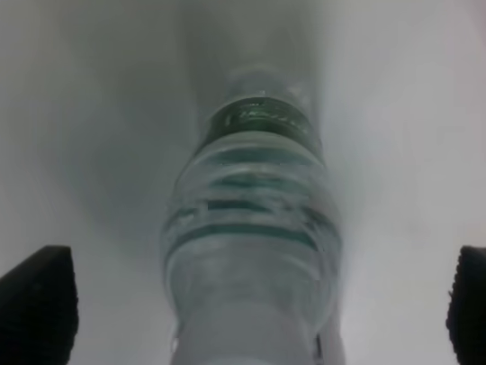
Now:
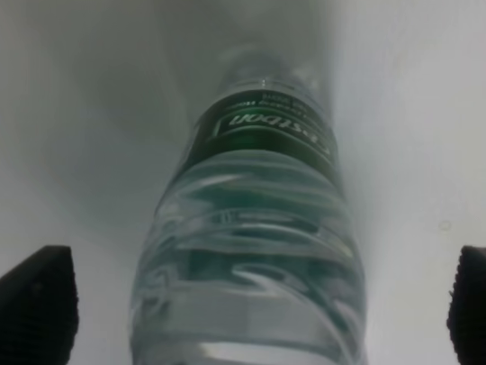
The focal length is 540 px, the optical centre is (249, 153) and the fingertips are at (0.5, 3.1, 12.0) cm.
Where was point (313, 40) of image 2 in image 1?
[305, 63]
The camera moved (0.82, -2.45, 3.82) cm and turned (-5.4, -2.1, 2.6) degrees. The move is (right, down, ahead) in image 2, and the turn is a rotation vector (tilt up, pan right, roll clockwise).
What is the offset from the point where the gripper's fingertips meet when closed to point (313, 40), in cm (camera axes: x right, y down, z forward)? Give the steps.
Same point in image 1: (305, 63)
Lens distortion: small
Corrected for the turn = (305, 63) rotated by (5.4, 2.1, -2.6) degrees = (321, 6)
Shift in y = 6 - 40 = -34 px
Pixels from centre = 6 - 153 = -147 px
Depth = (focal length * move down - pixels from centre * move ahead) / shift = (540 * (-2.45) - (-147) * 3.82) / (-34) = (-1323 - (-561.54)) / (-34) = -761.46 / (-34) = 22.4 cm
Right of the camera = (x - centre x) * depth / focal length = (313 - 249) * 22.4 / 540 = 2.7 cm
Down from the camera = (y - centre y) * depth / focal length = (40 - 153) * 22.4 / 540 = -4.7 cm
From the fingertips = (right, down, depth) - fingertips = (2.7, -4.7, 22.4) - (0.5, 3.1, 12.0) = (2.2, -7.8, 10.4) cm
Between the fingers? no
